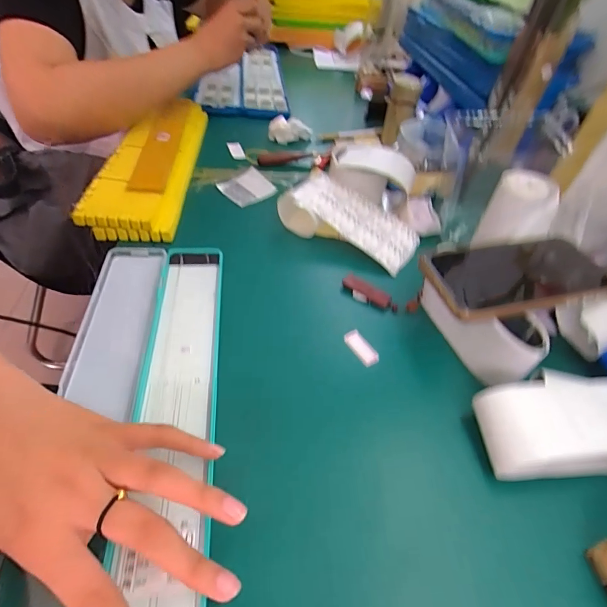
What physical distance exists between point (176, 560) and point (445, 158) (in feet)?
1.647

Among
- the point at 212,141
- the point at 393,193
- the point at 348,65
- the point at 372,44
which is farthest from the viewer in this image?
the point at 348,65

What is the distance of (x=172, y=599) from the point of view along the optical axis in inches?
8.09

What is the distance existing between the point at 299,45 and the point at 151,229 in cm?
107.5

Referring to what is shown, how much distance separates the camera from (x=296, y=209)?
1.440ft

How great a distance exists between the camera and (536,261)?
48.5cm

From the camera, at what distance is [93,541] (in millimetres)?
204

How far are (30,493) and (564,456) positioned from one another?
1.035 ft

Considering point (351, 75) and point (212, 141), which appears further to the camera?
point (351, 75)

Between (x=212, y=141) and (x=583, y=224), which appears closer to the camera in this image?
(x=583, y=224)

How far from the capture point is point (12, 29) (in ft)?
1.587

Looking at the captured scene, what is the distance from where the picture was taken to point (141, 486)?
210 mm

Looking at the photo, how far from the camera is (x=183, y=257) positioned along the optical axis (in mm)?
395

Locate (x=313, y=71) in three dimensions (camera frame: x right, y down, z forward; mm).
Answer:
(30, -680, 1138)

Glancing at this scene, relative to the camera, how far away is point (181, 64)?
530 millimetres

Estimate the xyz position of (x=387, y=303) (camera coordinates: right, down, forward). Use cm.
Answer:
(8.4, 0.0, 38.6)

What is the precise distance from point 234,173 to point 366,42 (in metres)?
0.721

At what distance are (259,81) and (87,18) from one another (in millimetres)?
355

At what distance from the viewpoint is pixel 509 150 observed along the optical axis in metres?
0.494

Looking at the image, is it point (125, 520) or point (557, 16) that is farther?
point (557, 16)

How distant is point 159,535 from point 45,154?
2.623 ft

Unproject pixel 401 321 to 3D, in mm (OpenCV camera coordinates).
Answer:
(101, 18, 400)

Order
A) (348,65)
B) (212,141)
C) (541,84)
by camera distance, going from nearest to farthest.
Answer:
1. (541,84)
2. (212,141)
3. (348,65)
